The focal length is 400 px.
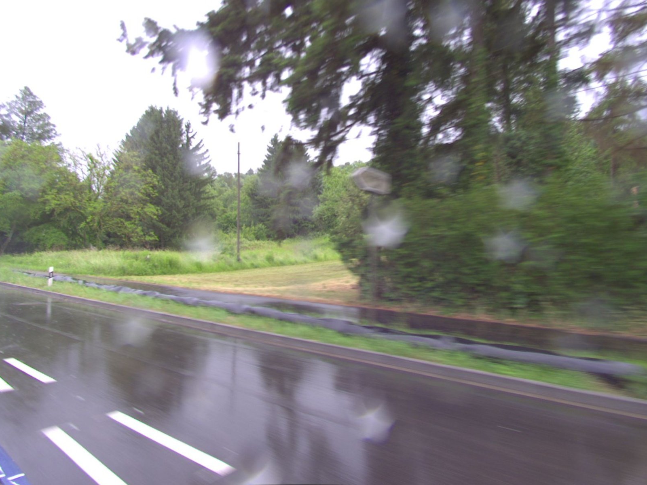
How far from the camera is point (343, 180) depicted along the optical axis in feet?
202

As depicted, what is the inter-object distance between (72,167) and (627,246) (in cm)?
4689

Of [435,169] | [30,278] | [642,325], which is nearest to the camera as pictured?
[642,325]

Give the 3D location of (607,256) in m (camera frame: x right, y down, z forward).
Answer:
(5.21, 0.25, 7.69)

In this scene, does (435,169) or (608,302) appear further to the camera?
(435,169)

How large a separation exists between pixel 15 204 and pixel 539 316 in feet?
147

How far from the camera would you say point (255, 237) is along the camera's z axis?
69.9 meters

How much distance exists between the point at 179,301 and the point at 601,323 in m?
9.25

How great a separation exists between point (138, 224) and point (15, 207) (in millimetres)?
15665

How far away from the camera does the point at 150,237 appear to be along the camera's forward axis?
171 ft

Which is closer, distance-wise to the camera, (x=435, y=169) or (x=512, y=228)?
(x=512, y=228)

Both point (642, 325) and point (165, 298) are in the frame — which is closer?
point (642, 325)

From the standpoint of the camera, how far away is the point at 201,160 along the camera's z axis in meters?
60.3

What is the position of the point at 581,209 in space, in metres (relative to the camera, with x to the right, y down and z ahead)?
(4.67, -0.58, 7.57)

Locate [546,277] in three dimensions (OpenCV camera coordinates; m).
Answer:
(4.55, 0.70, 8.51)

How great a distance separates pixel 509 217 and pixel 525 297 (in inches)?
64.5

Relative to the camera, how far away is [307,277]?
84.5 feet

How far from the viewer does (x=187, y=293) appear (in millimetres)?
13089

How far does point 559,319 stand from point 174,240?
172ft

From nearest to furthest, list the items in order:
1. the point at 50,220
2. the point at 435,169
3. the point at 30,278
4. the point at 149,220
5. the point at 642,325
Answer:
the point at 642,325
the point at 435,169
the point at 30,278
the point at 50,220
the point at 149,220

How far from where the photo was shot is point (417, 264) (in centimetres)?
967

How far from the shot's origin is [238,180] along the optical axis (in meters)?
35.0

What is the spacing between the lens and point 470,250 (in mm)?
8716
